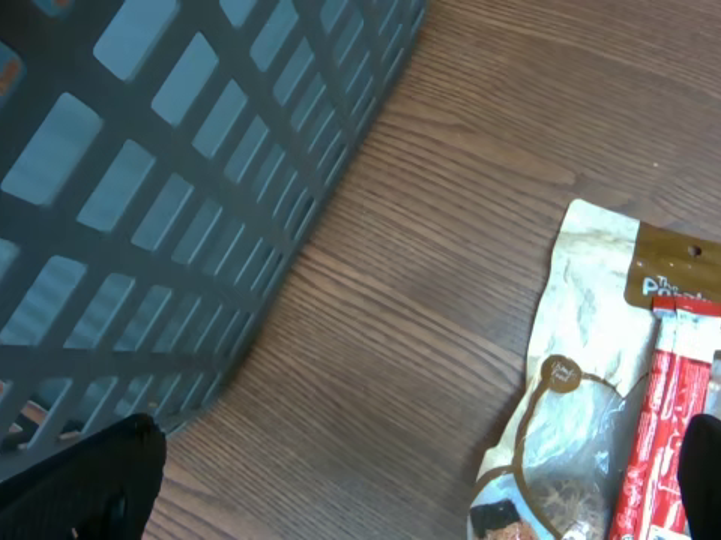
Would moving the gripper right in the camera's view bring it closer to the red stick packet at (649, 512)? Yes.
If the red stick packet at (649, 512) were reflected across the gripper in the camera view, which side of the gripper would it end up on, right or left? Left.
